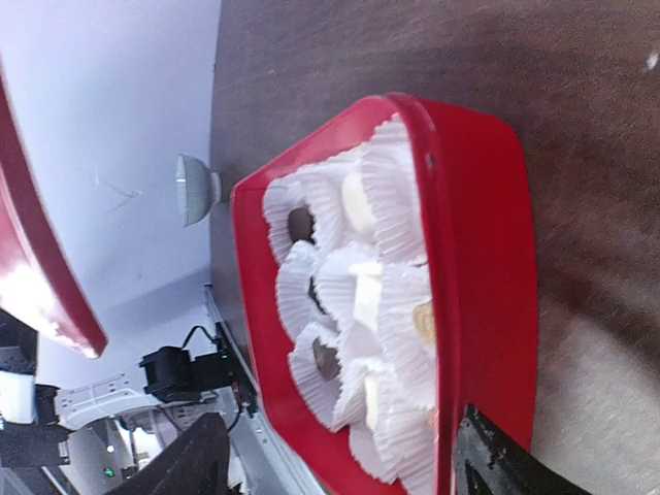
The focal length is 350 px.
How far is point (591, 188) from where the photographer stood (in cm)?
9.6

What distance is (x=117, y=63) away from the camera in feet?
1.513

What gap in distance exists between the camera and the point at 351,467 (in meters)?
0.194

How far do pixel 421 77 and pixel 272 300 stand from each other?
0.189 m

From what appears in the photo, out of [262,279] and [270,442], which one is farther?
[270,442]

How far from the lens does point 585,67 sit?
89mm

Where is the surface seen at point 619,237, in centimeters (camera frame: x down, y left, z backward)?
(-0.2, -9.4, -8.9)

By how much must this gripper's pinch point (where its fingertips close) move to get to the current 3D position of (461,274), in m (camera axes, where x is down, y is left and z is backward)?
(-0.046, -0.034, -0.003)

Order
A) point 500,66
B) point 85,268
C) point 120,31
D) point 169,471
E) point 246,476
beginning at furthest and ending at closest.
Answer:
point 246,476
point 85,268
point 120,31
point 500,66
point 169,471

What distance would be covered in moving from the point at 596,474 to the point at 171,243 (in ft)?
2.277

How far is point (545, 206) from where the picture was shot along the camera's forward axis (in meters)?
0.113

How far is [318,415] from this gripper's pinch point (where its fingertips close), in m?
0.172

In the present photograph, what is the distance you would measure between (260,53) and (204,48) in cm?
28.7

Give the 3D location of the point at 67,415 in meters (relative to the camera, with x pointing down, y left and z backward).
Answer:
(0.275, 0.432, -0.404)

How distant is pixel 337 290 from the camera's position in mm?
211

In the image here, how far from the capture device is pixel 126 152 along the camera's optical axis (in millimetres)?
530

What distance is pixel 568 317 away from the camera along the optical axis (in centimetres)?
10.8

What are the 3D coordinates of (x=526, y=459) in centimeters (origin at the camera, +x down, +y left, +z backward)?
(4.8, -4.3, -6.1)

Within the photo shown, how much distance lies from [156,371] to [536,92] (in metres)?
0.571

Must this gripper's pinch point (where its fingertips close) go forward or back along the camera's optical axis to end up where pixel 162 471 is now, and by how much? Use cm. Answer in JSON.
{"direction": "back", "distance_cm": 3.3}

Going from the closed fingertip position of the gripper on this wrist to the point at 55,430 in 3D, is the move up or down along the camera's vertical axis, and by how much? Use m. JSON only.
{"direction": "down", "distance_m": 0.252}

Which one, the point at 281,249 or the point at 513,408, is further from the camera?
the point at 281,249

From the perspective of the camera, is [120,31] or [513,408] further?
[120,31]

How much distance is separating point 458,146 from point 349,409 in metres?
0.182

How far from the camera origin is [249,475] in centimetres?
69.2

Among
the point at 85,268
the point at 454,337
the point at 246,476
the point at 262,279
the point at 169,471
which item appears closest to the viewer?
the point at 169,471

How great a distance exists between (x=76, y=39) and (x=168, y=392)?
0.604 m
